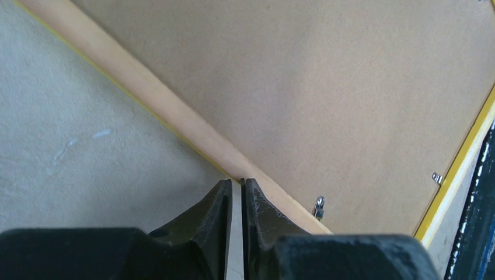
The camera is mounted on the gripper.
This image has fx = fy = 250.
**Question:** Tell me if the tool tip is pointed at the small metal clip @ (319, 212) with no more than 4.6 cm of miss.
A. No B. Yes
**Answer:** A. No

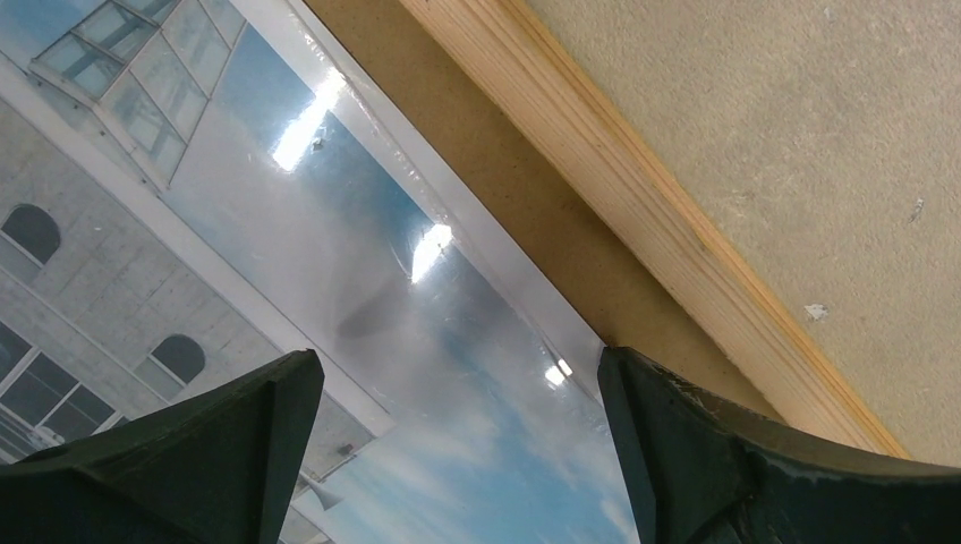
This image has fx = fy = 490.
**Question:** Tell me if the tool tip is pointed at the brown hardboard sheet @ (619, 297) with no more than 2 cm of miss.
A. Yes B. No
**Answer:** B. No

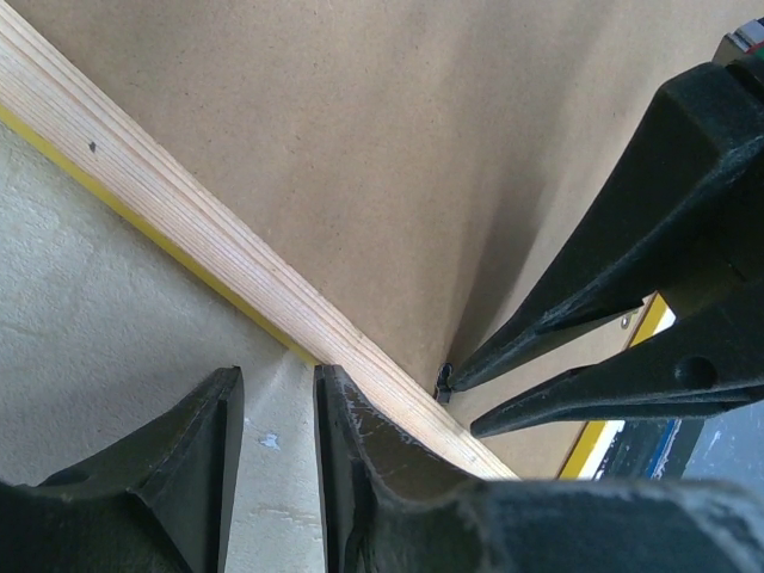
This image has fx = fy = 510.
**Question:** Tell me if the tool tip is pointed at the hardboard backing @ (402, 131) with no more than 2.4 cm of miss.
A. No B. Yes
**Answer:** A. No

